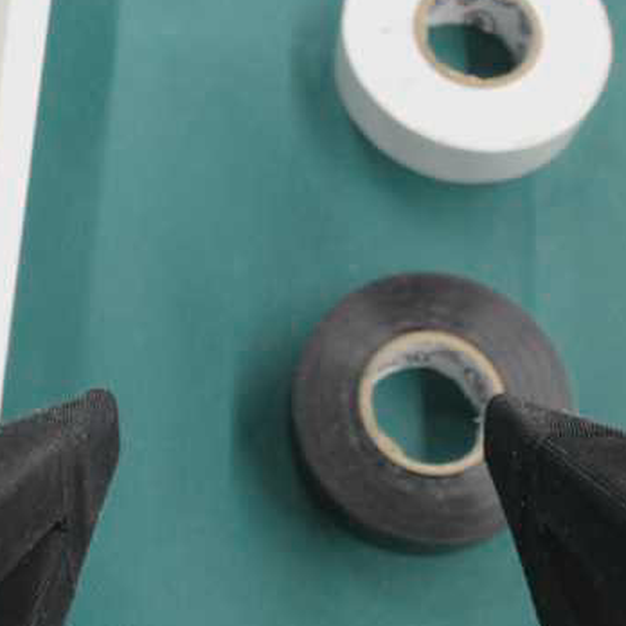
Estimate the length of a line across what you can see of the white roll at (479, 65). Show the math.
True size ≈ 7.5 cm
Endpoints: (337, 65), (610, 65)
Size in pixels = 610 - 337 = 273 px
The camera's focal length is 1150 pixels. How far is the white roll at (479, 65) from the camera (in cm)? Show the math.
Distance from the camera = focal length · true size / size in pixels = 1150 · 7.5 / 273 = 31.6 cm
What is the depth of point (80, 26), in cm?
32.4
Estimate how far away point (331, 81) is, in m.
0.328
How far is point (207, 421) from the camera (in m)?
0.291
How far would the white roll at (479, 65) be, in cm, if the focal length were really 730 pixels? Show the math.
Distance from the camera = focal length · true size / size in pixels = 730 · 7.5 / 273 = 20.1 cm
